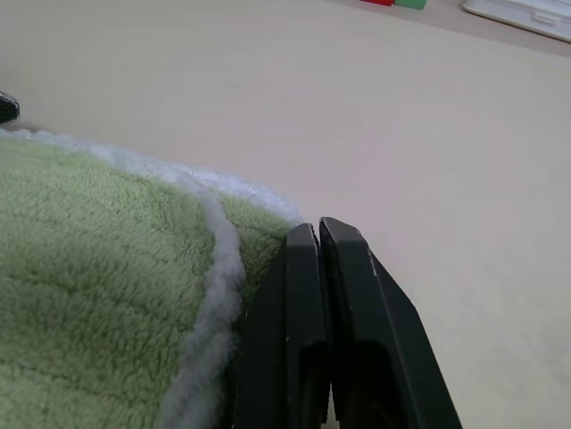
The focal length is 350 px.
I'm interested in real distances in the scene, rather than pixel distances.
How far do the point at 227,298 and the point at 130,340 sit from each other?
2.0 centimetres

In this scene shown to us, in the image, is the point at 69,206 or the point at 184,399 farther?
the point at 69,206

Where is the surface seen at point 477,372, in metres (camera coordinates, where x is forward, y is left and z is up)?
(0.090, -0.051, -0.041)

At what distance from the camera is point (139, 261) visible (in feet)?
0.251

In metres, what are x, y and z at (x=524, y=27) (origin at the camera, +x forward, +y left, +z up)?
(0.406, -0.284, 0.220)

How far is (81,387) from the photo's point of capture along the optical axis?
61 mm

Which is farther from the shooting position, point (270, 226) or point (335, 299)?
point (270, 226)

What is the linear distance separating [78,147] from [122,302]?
5.7 centimetres

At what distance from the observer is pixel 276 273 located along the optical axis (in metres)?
0.067

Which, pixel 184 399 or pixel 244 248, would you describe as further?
pixel 244 248

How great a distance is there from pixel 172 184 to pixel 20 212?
35mm

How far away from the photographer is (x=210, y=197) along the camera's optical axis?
0.097m

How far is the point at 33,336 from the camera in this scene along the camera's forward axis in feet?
0.209

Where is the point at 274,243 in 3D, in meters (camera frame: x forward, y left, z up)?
(0.092, 0.002, -0.008)

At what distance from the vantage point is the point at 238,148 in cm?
13.3

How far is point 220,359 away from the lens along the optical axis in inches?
2.67

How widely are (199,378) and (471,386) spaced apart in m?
0.068

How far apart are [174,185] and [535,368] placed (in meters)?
0.111

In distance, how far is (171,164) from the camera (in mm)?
108

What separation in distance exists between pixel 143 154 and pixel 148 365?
67 mm

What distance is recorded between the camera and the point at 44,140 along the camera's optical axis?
4.09 inches
